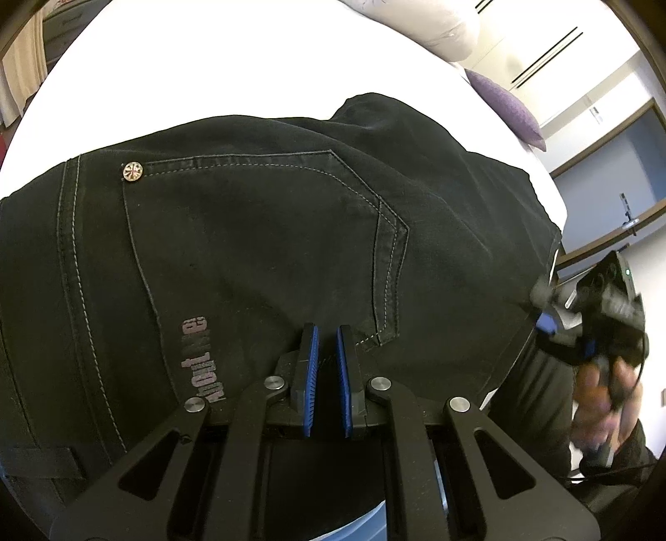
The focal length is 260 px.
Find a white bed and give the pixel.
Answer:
[207, 75]

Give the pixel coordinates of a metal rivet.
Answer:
[133, 172]

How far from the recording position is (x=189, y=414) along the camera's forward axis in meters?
0.063

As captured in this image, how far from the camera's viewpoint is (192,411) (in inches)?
2.57

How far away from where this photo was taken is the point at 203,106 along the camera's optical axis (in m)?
0.195

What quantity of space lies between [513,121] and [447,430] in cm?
132.5

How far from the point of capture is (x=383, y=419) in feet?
0.228

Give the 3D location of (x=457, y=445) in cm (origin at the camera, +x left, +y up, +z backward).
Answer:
(-3.4, -4.7, -5.3)

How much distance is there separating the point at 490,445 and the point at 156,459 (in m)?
0.095

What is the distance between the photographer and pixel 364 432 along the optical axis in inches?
2.61

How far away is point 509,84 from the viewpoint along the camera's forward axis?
5.595 ft

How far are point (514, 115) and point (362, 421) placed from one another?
1.335 m

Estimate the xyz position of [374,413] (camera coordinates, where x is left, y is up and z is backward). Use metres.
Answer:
(-0.013, -0.045, -0.072)

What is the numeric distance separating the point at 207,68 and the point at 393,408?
0.375 m

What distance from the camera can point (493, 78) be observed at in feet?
5.783

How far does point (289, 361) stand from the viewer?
0.100 m

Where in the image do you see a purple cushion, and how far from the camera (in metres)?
(512,104), 0.772 metres
